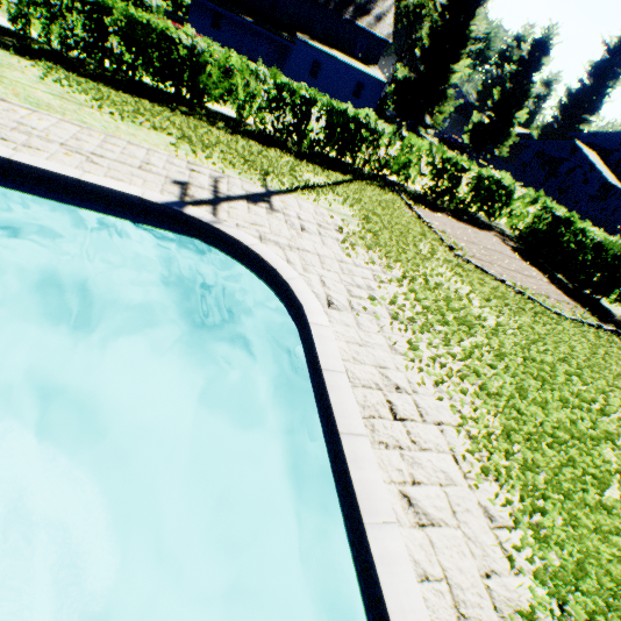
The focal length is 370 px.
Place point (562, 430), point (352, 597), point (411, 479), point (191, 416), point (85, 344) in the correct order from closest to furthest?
point (352, 597) < point (411, 479) < point (562, 430) < point (191, 416) < point (85, 344)

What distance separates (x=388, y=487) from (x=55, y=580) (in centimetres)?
388

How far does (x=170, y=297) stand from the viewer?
6.83 meters

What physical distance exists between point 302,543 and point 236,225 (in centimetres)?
482

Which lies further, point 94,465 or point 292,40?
point 292,40

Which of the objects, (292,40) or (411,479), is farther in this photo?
(292,40)

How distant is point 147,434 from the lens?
5862 millimetres

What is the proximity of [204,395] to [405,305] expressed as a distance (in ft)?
13.3

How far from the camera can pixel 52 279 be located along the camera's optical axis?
6353mm

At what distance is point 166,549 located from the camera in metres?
4.59

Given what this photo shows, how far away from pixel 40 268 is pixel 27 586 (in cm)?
459

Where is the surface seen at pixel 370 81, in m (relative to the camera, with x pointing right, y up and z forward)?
(6.28, 23.84, 40.68)

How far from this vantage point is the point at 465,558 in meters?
2.91

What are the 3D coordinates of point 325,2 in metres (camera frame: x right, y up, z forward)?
(1.48, 31.49, 40.36)

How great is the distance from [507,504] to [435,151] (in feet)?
43.2

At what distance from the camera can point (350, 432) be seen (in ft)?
11.5

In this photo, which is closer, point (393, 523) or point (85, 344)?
point (393, 523)

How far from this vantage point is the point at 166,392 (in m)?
6.72

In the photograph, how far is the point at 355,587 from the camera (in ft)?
9.19

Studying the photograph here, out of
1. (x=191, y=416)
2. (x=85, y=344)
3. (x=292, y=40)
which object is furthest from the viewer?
(x=292, y=40)

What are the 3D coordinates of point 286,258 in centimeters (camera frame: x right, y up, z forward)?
(-39, 82, 608)

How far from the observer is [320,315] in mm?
4985

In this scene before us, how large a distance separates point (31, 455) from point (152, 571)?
7.62ft
